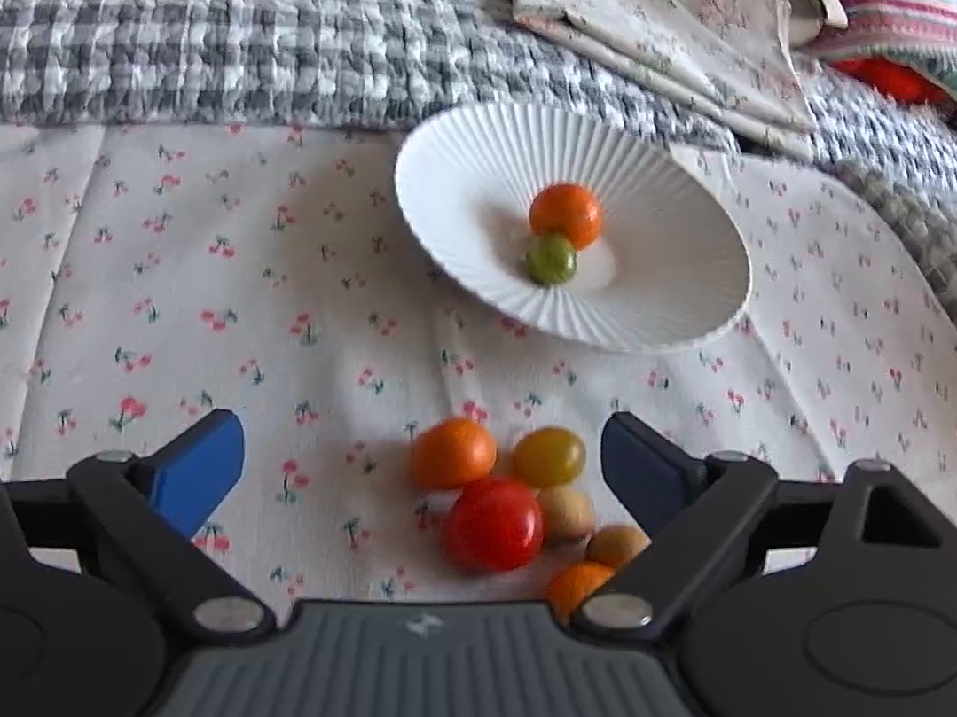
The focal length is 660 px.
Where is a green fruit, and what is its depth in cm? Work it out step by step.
Pixel: (551, 260)
Opposite edges: (550, 233), (550, 287)
Size in pixels = 287 - 233 = 54 px
Actual size ≈ 3.0 cm
Depth = focal length × actual size / size in pixels = 660 × 3.0 / 54 = 36.7 cm
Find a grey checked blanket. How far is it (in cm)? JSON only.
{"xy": [164, 7], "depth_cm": 41.0}
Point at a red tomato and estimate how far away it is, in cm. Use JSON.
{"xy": [490, 523], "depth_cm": 23.2}
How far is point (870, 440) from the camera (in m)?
0.326
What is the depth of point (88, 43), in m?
0.385
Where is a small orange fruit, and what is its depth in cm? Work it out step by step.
Pixel: (453, 452)
Opposite edges: (409, 474), (492, 436)
Size in pixels = √((492 - 409)² + (474 - 436)²) = 91 px
Actual size ≈ 3.7 cm
Depth = focal length × actual size / size in pixels = 660 × 3.7 / 91 = 26.8 cm
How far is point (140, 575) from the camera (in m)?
0.066
